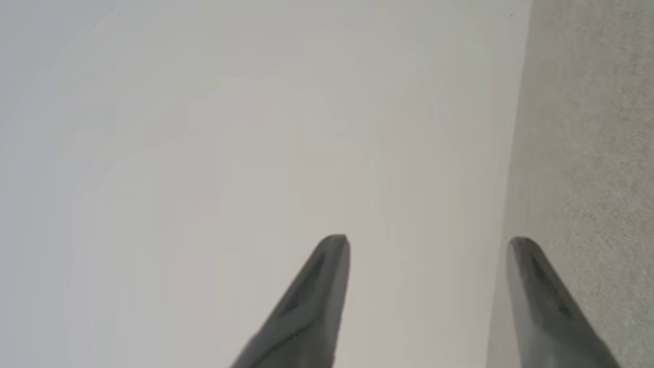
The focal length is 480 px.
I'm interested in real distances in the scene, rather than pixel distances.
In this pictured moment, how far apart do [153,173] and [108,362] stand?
0.344m

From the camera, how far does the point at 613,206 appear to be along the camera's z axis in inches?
7.31

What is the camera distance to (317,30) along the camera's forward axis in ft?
1.993

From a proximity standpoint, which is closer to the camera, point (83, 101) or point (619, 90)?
point (619, 90)

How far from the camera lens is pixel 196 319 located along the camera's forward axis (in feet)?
2.579

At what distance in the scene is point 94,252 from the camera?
0.758 meters

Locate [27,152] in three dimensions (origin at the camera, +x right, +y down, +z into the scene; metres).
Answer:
(-0.386, -0.042, 0.699)

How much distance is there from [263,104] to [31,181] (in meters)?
0.327

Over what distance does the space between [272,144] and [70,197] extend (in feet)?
0.922

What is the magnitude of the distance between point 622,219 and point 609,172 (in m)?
0.022

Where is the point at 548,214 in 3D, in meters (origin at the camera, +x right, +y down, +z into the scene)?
(0.130, 0.019, 0.265)

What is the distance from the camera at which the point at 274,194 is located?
2.287 feet

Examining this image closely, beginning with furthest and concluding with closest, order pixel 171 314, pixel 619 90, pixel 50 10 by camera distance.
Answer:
1. pixel 171 314
2. pixel 50 10
3. pixel 619 90

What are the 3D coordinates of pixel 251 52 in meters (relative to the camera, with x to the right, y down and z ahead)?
(-0.094, -0.167, 0.630)

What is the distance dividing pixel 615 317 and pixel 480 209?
504 millimetres

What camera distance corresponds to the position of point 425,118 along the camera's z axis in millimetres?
647

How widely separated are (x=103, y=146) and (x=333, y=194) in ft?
1.003

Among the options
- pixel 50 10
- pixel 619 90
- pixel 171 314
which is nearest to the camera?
pixel 619 90

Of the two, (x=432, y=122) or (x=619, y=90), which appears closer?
(x=619, y=90)

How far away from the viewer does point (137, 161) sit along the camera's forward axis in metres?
0.696

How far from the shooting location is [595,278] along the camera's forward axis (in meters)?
0.204

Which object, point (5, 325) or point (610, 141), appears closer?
point (610, 141)

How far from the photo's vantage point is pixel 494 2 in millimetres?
563
